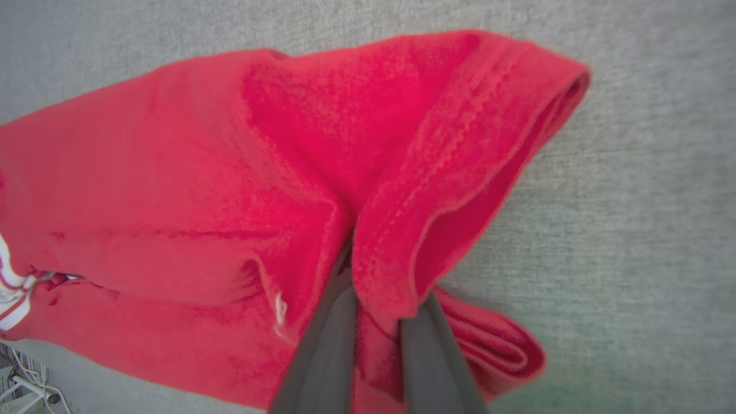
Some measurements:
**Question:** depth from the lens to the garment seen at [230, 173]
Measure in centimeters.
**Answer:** 10.6

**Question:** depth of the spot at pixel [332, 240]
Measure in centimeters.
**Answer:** 9.1

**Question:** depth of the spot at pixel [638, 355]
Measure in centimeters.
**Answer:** 7.6

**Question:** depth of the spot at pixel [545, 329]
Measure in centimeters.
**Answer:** 8.4

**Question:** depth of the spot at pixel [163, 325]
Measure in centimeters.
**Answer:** 13.1

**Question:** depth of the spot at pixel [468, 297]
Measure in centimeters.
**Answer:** 9.0

